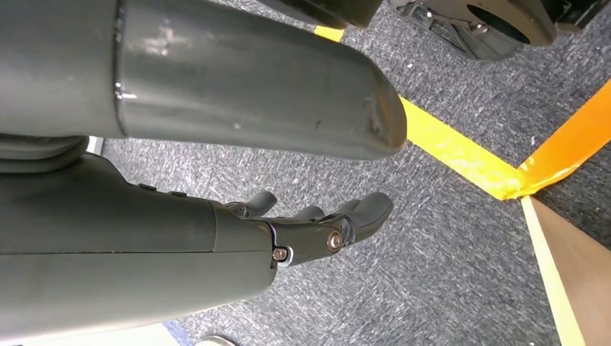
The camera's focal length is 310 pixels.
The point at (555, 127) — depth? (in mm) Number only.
439
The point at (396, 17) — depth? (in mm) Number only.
508
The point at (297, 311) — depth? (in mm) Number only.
783
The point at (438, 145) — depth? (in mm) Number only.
524
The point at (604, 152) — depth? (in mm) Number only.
420
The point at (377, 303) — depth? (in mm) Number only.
663
